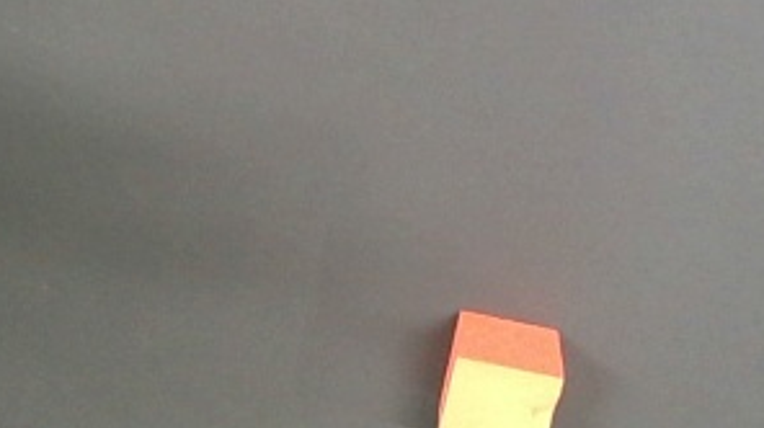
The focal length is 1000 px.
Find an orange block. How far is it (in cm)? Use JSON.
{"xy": [502, 388], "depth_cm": 54.3}
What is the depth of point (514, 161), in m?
0.58
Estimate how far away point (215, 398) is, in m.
0.63
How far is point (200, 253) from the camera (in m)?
0.61
